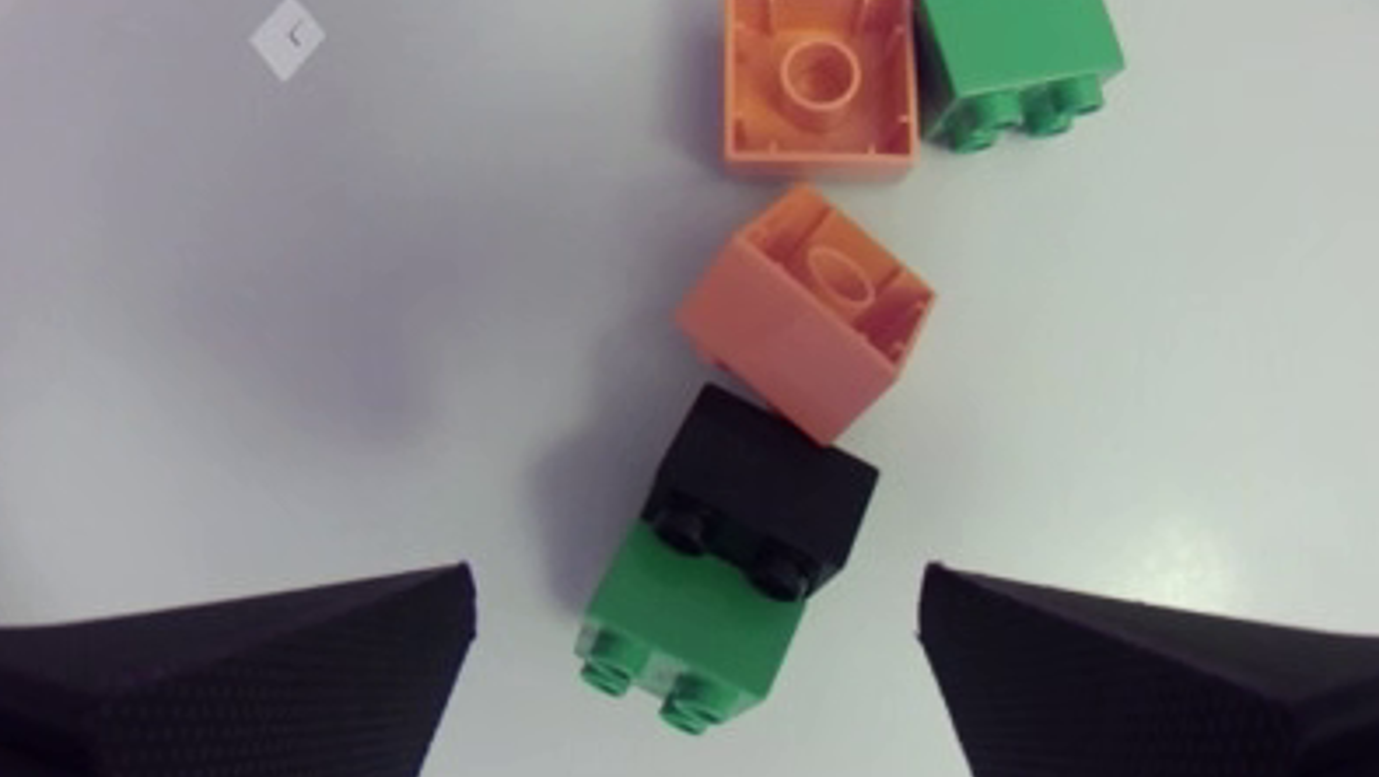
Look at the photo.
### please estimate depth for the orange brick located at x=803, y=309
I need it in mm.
It's roughly 114 mm from the lens.

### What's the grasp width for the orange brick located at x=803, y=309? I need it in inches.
About 1.2 in.

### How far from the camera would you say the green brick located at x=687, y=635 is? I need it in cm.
I'd say 11.9 cm.

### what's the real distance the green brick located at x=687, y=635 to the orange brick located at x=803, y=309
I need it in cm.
Estimated: 5.3 cm.

